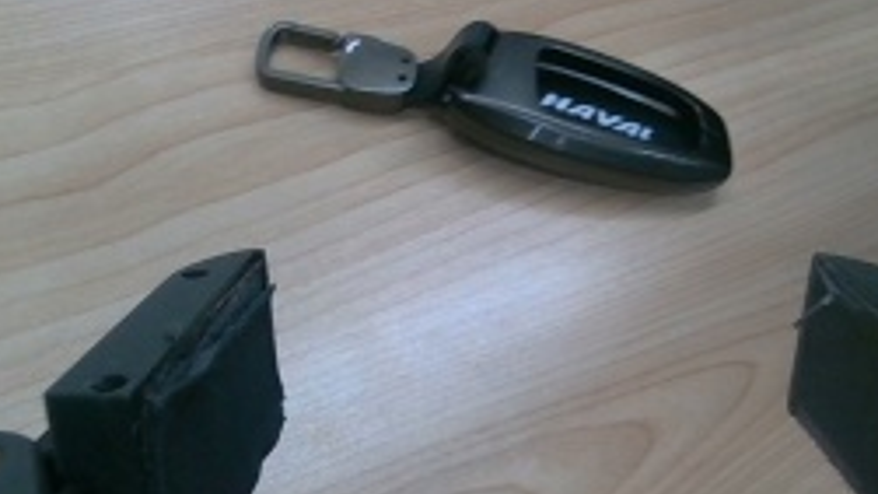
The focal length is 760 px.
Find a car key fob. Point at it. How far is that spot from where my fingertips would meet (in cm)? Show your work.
Where the fingertips would meet: at (523, 279), depth ≈ 10.8 cm
Car key fob: at (564, 110), depth ≈ 21.3 cm
Forward = object depth − fingertip depth = 21.3 − 10.8 = 10.5 cm
Right of the fingertips ≈ 1.6 cm
Down from the fingertips ≈ -5.2 cm
Straight-line distance = √(forward² + right² + down²) = √(10.5² + 1.6² + (-5.2)²) = 11.8 cm
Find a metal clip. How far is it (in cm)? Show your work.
Location: (372, 78)
Edges: (261, 50), (411, 83)
Apparent size = √((411 − 261)² + (83 − 50)²) = 154 px
Real size ≈ 4.3 cm
Distance = focal length × real size / apparent size = 760 × 4.3 / 154 = 21.2 cm
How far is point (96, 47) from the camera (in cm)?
19.2
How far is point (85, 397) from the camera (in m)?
0.071
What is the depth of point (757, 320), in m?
0.215
